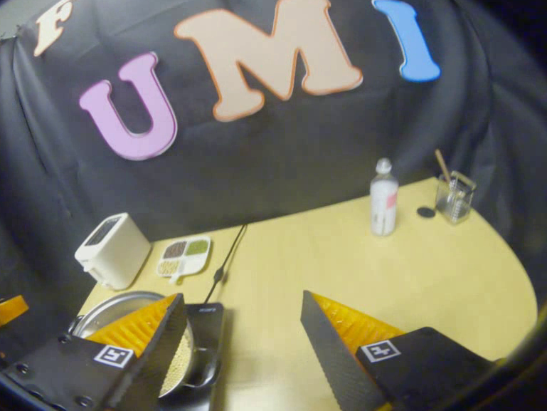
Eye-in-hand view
Need depth of the small bottle at pixel column 383, row 197 from the camera. 0.437 m
How far is the tabletop at pixel column 425, row 281 from where the picture was taken? 0.356 m
Looking at this photo, what's the depth of the spot at pixel column 346, row 276? 0.438 m
From where this photo was taken, how far away is the induction cooktop at pixel column 204, row 317? 0.364 m
hey which is further back, the spot at pixel column 382, row 215 or the spot at pixel column 82, row 238 The spot at pixel column 82, row 238
Please report the distance between the lens and the spot at pixel column 271, row 227. 0.652 m
The spot at pixel column 217, row 85 or the spot at pixel column 155, row 208, farther from camera? The spot at pixel column 155, row 208
The spot at pixel column 272, row 295 closer than 0.3 m to the lens? Answer yes or no. No
